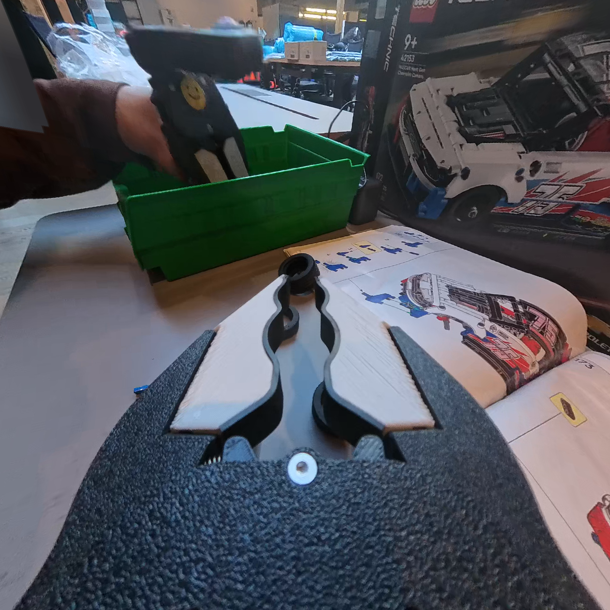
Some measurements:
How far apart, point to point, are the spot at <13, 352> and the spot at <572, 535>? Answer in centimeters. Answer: 41
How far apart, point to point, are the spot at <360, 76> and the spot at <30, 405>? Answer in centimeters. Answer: 55
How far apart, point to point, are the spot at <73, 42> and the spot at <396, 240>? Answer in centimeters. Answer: 69
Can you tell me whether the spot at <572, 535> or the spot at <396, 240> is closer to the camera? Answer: spot at <572, 535>
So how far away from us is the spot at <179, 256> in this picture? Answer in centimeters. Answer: 28
